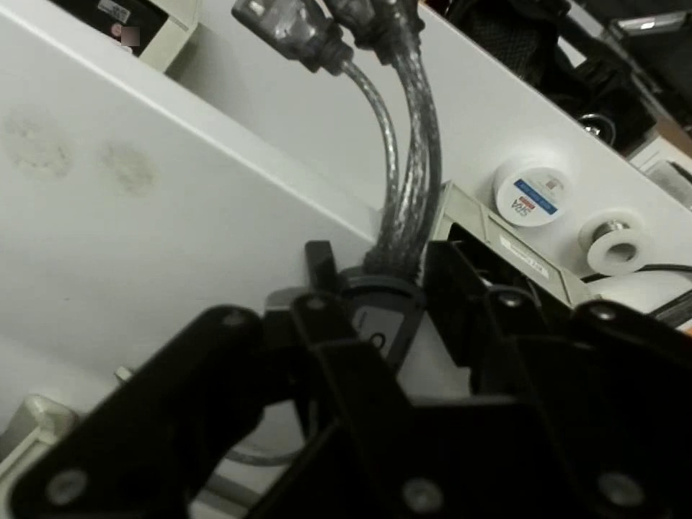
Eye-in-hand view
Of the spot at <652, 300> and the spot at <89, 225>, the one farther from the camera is the spot at <652, 300>.
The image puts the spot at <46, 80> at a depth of 0.16 m.
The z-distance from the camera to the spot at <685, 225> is 0.62 m.
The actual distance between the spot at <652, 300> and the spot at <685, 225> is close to 0.12 m.
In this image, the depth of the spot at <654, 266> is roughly 0.65 m.
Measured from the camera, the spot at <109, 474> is 0.08 m away.
